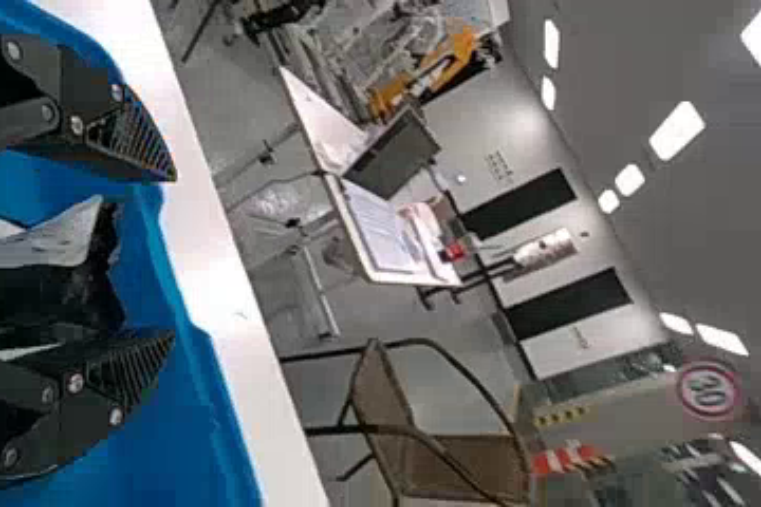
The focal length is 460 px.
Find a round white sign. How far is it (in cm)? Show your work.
Location: (709, 393)
Endpoints: (709, 362), (709, 419)
Size in the image = 419 - 362 = 57 px
True size ≈ 46.3 cm
Depth = focal length × true size / size in the image = 460 × 46.3 / 57 = 373.6 cm
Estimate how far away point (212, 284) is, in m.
0.42
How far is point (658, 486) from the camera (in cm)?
766.0
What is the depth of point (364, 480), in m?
2.02
